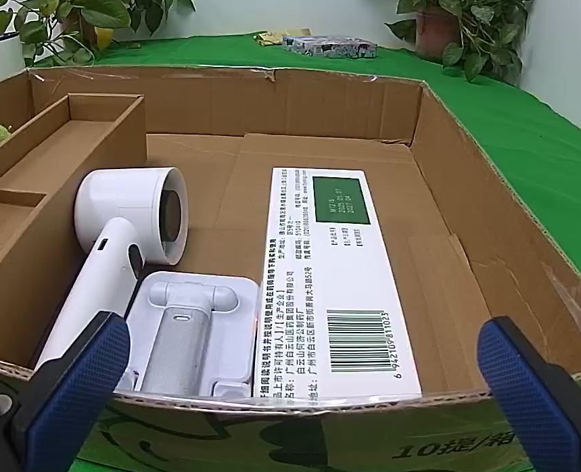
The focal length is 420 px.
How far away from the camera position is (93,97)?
0.291m

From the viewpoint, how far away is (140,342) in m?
0.161

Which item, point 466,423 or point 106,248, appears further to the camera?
point 106,248

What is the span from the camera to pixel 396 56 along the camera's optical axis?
88.5 cm

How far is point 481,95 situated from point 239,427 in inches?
28.21

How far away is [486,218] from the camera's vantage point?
225mm

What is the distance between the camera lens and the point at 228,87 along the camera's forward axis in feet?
1.231

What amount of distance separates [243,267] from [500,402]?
0.168 m

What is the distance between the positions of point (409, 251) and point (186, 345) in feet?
0.512

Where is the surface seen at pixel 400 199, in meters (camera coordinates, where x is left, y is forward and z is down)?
(-0.084, 0.309, -0.027)

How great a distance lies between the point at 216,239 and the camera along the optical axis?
10.02 inches

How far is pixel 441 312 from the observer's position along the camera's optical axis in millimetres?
212

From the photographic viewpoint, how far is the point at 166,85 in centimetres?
37.4

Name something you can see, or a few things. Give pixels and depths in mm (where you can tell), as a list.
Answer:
- white stand [191, 322]: 169 mm
- white hair dryer [123, 241]: 183 mm
- long medicine carton [337, 295]

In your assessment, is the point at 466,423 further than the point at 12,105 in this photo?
No

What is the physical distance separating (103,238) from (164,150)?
0.200 meters

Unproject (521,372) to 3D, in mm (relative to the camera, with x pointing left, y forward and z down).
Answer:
(-50, 78, 31)

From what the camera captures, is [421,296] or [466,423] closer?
[466,423]
